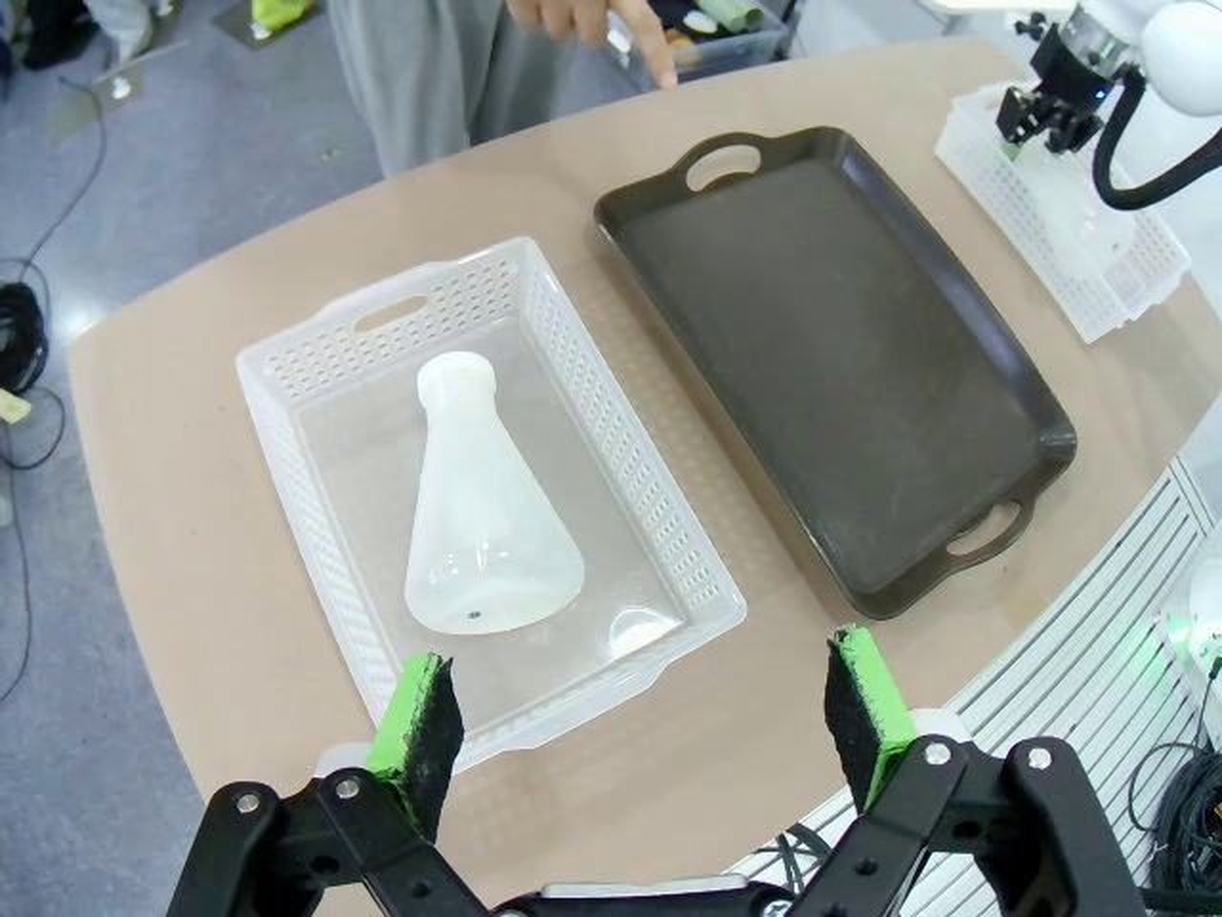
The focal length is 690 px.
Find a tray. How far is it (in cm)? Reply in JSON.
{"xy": [329, 386], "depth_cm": 46.4}
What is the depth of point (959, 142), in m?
0.598
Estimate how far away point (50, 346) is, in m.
1.351
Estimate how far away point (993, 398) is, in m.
0.541
